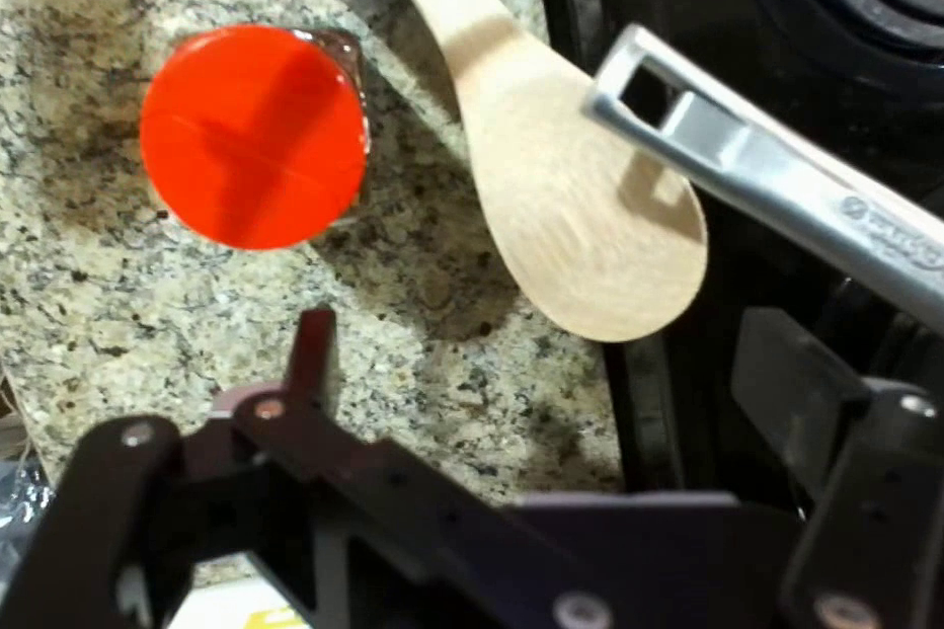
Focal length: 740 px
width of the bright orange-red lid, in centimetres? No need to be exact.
approx. 5 centimeters

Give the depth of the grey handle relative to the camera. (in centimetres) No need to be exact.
approx. 17 centimeters

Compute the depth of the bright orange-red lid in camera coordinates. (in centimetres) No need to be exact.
approx. 18 centimeters

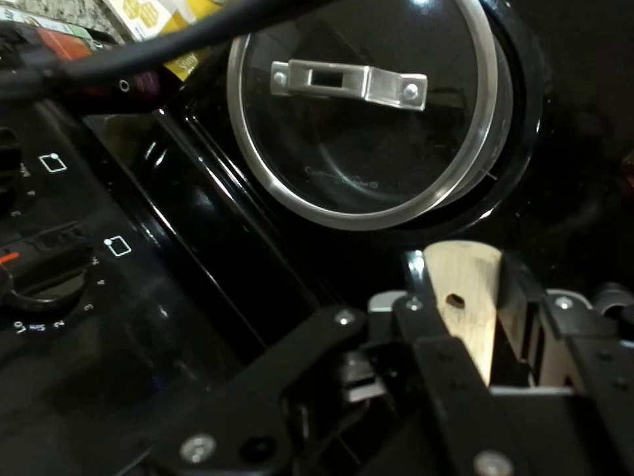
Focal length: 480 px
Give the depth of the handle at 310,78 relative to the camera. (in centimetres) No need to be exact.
approx. 27 centimeters

